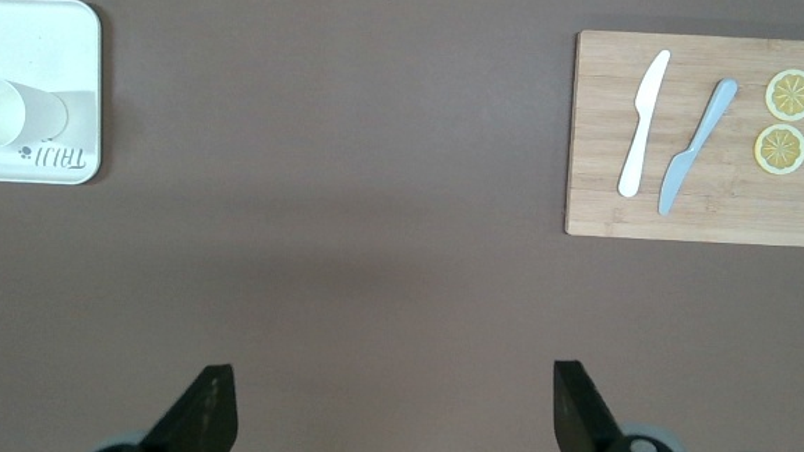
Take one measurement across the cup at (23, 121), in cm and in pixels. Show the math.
Actual size ≈ 6.6 cm
Endpoints: (23, 85), (23, 142)
Size in pixels = 142 - 85 = 57 px
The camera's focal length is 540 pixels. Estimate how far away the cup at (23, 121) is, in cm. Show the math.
Depth = focal length * actual size / size in pixels = 540 * 6.6 / 57 = 62.5 cm
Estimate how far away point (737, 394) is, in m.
0.654
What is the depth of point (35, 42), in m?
0.645
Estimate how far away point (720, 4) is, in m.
0.621
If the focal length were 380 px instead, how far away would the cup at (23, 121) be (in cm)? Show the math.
Depth = focal length * actual size / size in pixels = 380 * 6.6 / 57 = 44.0 cm
